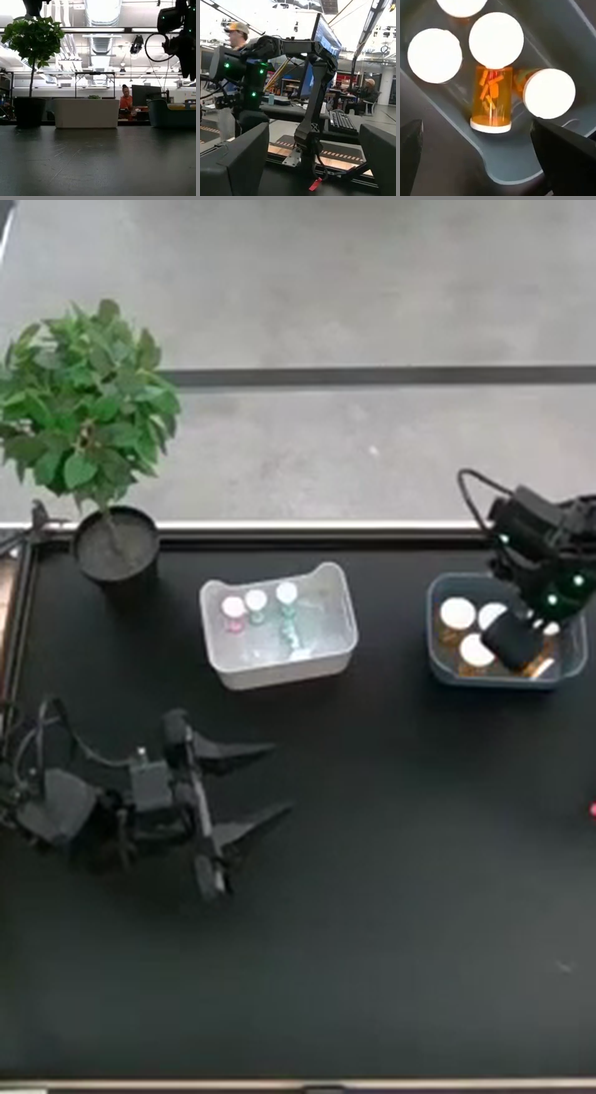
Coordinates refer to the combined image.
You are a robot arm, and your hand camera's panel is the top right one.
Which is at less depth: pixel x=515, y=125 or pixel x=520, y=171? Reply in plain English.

The nearer to the camera, of pixel x=515, y=125 and pixel x=520, y=171, is pixel x=520, y=171.

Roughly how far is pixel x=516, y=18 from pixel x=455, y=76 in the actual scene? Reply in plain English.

Pixel x=516, y=18 and pixel x=455, y=76 are 3.8in apart.

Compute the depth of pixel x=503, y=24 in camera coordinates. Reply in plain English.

Pixel x=503, y=24 is at a depth of 6.9in.

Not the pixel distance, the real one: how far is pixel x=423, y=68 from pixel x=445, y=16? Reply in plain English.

The 3D distance between pixel x=423, y=68 and pixel x=445, y=16 comes to 3.5in.

